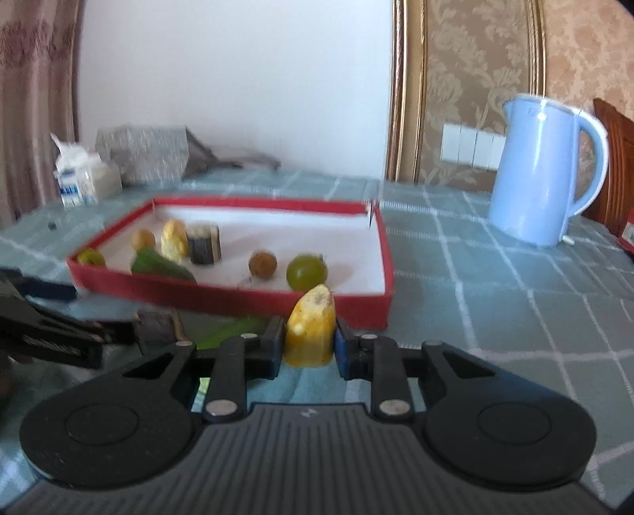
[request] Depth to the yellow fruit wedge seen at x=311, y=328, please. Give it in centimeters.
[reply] Roughly 12.1 cm
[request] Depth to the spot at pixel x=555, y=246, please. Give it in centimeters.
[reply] Roughly 36.4 cm
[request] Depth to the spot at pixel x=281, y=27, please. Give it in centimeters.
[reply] Roughly 65.6 cm
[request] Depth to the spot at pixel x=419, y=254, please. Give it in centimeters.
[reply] Roughly 33.3 cm
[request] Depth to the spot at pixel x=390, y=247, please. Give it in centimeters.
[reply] Roughly 35.1 cm
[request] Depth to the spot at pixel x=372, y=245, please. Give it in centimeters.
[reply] Roughly 33.0 cm
